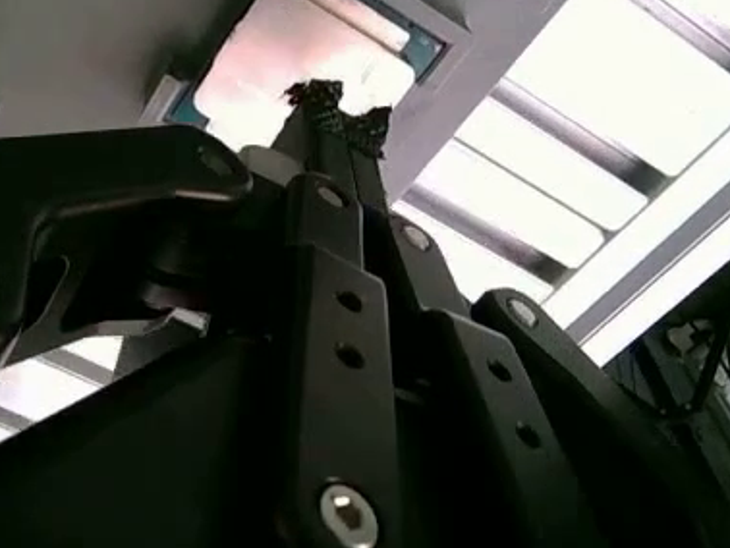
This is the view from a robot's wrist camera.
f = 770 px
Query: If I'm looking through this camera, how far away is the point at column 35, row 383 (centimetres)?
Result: 26.5
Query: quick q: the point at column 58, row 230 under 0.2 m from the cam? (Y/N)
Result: Y
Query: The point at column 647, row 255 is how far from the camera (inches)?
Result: 9.8
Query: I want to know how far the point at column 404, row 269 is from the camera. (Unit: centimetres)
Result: 11.9
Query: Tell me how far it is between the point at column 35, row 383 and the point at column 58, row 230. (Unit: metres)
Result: 0.198
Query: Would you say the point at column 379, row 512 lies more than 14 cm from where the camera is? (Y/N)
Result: N
